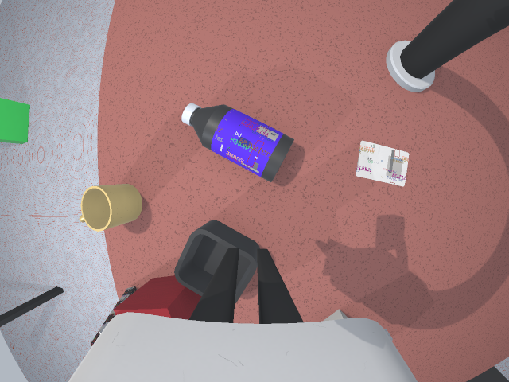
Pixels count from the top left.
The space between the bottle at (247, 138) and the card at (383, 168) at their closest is 10.2 centimeters.
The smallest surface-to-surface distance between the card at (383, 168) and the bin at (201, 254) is 17.7 centimeters.
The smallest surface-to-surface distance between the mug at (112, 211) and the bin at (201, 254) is 10.8 centimeters.
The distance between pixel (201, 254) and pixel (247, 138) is 19.4 centimeters.
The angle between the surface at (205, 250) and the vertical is 90°.
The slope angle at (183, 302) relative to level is 90°.
